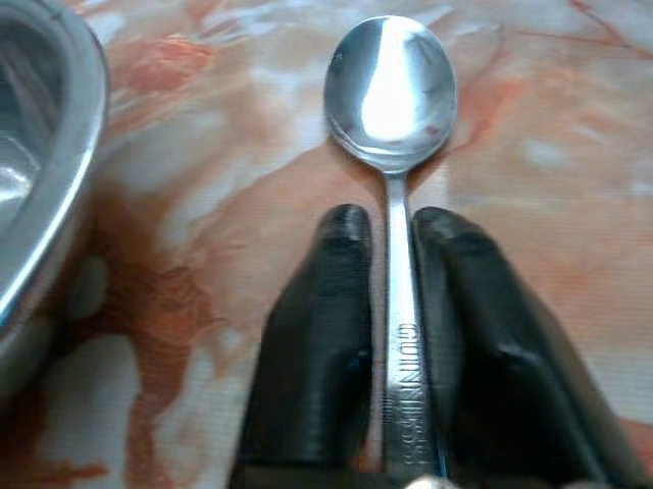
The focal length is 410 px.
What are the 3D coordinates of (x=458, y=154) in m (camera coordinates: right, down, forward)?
(0.036, -0.025, 0.115)

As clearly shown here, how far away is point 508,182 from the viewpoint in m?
0.113

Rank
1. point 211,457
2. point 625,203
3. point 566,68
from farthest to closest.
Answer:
point 566,68 > point 625,203 > point 211,457

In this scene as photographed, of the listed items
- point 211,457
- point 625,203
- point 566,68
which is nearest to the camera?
point 211,457

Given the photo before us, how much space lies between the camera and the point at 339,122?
118mm

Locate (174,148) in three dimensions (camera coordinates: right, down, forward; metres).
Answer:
(-0.048, -0.029, 0.128)

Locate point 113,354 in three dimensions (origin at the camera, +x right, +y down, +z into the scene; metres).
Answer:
(-0.048, 0.025, 0.092)

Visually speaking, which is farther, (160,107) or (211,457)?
(160,107)

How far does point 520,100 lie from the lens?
0.130 metres

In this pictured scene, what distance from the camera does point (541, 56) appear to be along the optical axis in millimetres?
137

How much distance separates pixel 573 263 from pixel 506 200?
0.023m

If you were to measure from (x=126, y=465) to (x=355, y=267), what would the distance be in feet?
0.191

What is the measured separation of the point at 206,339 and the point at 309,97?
80mm

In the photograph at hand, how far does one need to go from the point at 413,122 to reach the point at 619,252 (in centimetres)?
7.0

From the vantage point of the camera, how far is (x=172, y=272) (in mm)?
103

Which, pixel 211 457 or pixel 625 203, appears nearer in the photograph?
pixel 211 457

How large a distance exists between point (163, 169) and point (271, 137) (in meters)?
0.034

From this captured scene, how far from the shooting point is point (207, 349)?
0.091 meters

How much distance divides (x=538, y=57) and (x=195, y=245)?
0.125 meters

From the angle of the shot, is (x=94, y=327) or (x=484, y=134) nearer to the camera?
(x=94, y=327)

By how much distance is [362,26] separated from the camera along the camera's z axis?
0.117 meters

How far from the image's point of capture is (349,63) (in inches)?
4.60

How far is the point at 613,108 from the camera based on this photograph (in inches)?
4.90
